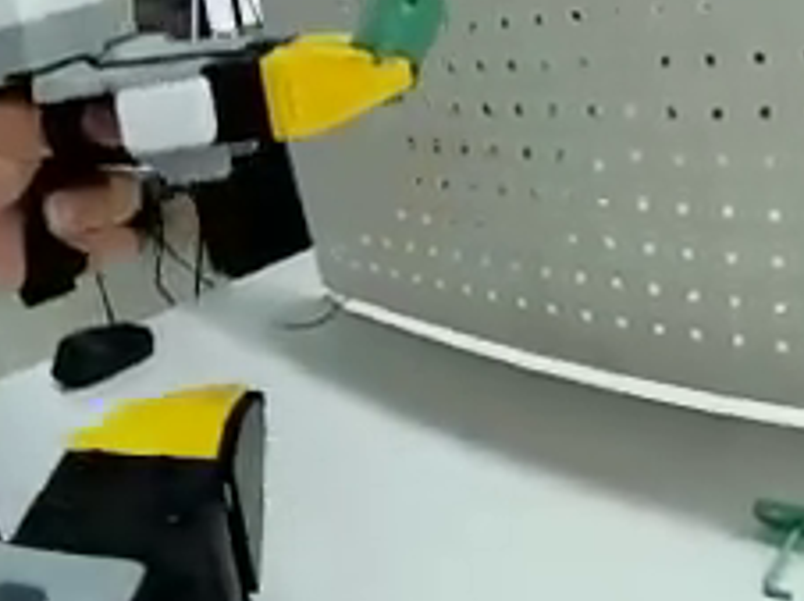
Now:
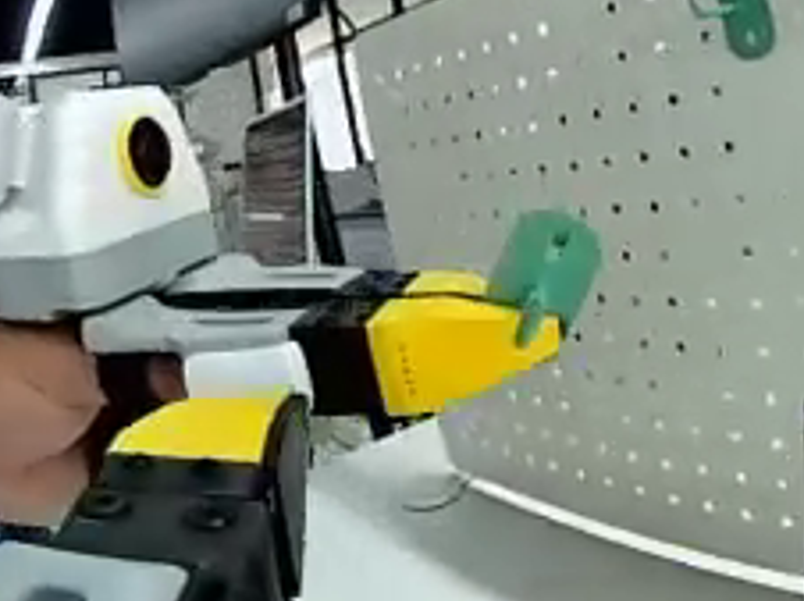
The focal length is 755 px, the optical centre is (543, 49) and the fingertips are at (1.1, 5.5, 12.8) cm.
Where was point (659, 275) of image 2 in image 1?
[507, 83]
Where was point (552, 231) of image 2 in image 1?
out of view
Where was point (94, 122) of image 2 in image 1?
out of view
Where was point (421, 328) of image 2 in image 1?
[303, 65]
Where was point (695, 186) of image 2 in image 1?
[539, 4]
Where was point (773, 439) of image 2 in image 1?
[606, 238]
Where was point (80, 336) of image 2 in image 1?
[29, 92]
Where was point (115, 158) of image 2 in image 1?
out of view
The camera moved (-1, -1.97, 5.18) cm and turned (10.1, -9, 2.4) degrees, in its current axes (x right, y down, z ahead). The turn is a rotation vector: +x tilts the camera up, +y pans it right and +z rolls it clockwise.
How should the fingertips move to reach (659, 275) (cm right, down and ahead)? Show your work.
In image 1: (507, 83)
Lens distortion: too large to triangulate
Depth by eye ≈ 37.6 cm
Right of the camera ≈ 6.1 cm
Down from the camera ≈ 11.7 cm
Offset = (right, down, depth) - fingertips = (6.1, 11.7, 37.6) - (1.1, 5.5, 12.8) = (5.0, 6.2, 24.8) cm
Between the fingers? no
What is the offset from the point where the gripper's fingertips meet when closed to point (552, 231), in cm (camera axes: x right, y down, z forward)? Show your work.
In image 1: out of view, so can't triangulate
Depth by eye ≈ 19.3 cm
Right of the camera ≈ 0.2 cm
Down from the camera ≈ 4.8 cm
Offset = (right, down, depth) - fingertips = (0.2, 4.8, 19.3) - (1.1, 5.5, 12.8) = (-0.9, -0.7, 6.5) cm
Between the fingers? no
